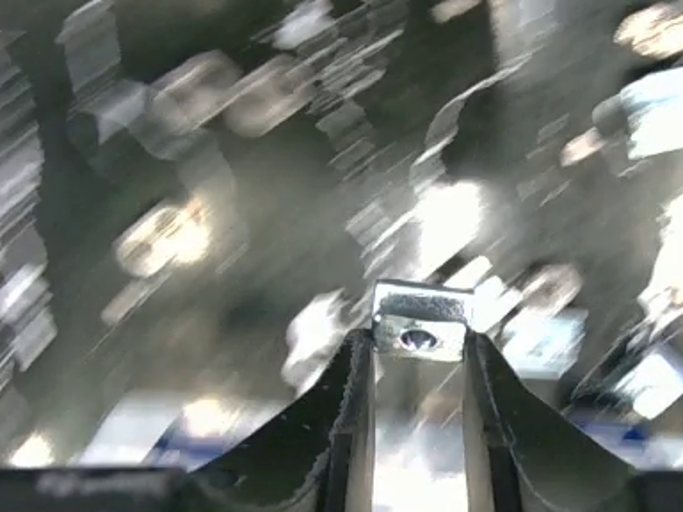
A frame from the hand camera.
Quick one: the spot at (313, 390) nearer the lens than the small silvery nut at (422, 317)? Yep.
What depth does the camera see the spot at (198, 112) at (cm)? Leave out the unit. 17.9
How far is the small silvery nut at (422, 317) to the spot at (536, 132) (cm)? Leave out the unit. 6.3
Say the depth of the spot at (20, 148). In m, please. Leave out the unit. 0.189
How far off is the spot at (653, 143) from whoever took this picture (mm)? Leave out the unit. 170
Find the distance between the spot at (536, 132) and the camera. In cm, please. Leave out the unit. 17.4
